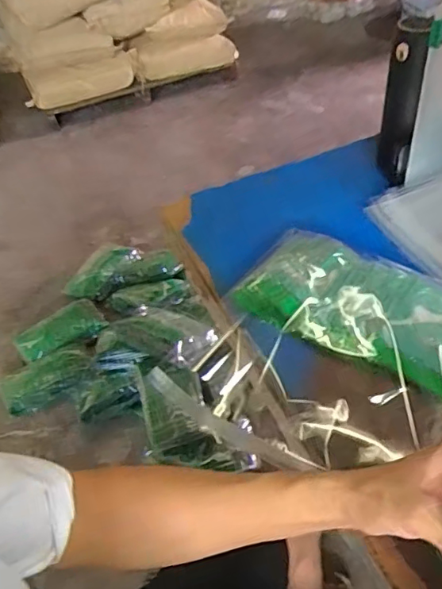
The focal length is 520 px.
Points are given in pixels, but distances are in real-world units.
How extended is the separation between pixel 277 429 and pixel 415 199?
448 millimetres

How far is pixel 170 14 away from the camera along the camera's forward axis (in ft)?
8.57

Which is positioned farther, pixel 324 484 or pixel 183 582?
pixel 183 582

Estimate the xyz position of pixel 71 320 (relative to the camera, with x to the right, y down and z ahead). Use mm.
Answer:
(-478, 83, 1685)

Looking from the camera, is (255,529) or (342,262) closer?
(255,529)

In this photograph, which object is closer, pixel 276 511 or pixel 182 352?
pixel 276 511

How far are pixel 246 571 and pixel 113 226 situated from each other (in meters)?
1.63

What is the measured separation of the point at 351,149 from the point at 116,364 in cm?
91.0

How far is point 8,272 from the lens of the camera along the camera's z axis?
2071 mm

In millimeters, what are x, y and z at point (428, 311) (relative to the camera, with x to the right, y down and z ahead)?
(242, 20, 602)

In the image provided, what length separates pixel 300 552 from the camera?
0.76 meters

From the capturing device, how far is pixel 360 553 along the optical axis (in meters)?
1.05

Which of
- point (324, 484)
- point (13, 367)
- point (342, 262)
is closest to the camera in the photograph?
point (324, 484)

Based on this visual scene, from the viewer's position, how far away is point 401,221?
2.659 ft

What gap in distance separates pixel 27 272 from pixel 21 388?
661 millimetres

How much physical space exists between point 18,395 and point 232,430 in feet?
3.76

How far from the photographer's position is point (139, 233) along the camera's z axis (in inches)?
82.39

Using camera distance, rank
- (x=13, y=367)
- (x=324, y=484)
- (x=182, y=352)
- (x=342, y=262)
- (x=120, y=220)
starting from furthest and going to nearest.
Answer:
(x=120, y=220) → (x=13, y=367) → (x=182, y=352) → (x=342, y=262) → (x=324, y=484)

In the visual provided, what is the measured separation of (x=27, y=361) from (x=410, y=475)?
1.39 m

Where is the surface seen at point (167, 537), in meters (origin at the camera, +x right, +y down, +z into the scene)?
(-0.044, 0.204, 0.437)

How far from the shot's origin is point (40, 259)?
2.09 m

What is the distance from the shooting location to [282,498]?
426 millimetres

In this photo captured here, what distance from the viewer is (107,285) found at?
1824mm
